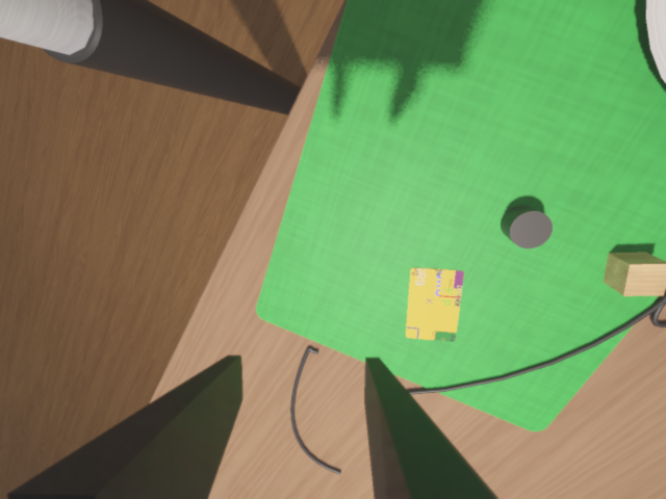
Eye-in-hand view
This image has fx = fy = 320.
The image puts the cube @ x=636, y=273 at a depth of two hundred seventy-four millimetres.
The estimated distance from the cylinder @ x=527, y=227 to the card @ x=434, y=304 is one hundred twenty millimetres.
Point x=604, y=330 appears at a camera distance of three hundred twenty-four millimetres.
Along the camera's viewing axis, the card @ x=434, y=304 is three hundred forty-seven millimetres out.
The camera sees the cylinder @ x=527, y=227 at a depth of two hundred eighty millimetres.
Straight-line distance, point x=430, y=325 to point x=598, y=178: two hundred eight millimetres.
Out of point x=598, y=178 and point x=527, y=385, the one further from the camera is point x=527, y=385.
